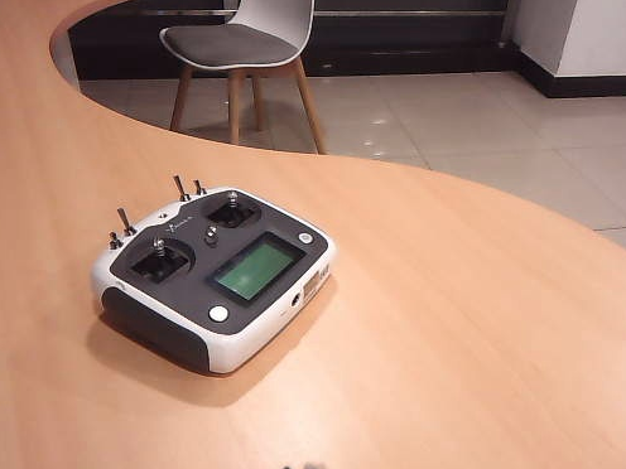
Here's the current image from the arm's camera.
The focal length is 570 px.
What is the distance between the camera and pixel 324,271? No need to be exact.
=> I'd estimate 51 cm.
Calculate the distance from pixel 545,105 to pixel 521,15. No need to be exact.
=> Close to 60 cm.
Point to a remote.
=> 215,279
